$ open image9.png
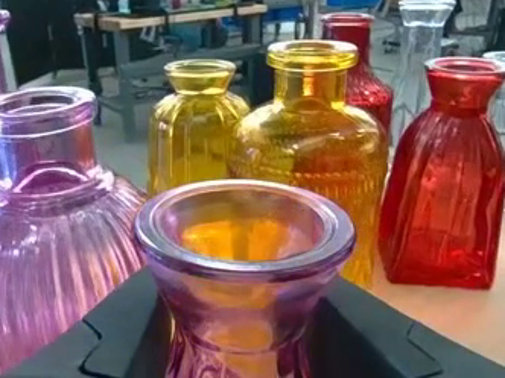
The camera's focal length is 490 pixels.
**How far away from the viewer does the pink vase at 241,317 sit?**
0.08m

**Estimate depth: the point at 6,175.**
0.12m

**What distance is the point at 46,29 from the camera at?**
3.67m

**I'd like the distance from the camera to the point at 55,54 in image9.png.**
3.79m

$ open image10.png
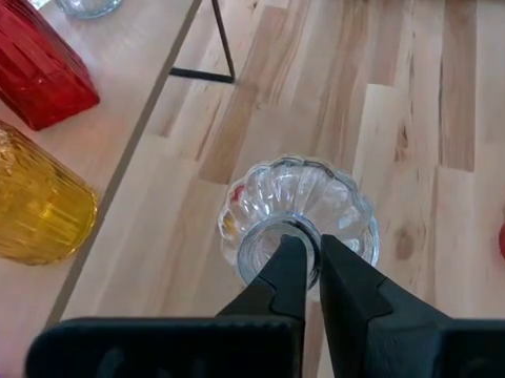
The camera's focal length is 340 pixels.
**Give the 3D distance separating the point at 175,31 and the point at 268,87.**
0.17m

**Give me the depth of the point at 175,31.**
0.29m

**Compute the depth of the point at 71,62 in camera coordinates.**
0.25m

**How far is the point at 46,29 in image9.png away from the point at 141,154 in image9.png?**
1.33m

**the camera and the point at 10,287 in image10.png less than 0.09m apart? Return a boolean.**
False

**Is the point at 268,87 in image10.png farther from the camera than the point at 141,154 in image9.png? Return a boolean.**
False

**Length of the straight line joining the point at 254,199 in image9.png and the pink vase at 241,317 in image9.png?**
0.03m

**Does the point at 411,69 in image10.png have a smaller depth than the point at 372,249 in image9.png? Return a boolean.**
False

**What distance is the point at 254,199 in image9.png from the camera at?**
0.10m

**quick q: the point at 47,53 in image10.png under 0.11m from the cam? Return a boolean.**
False

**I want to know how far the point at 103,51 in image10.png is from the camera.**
0.29m

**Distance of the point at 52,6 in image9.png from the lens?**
3.65m

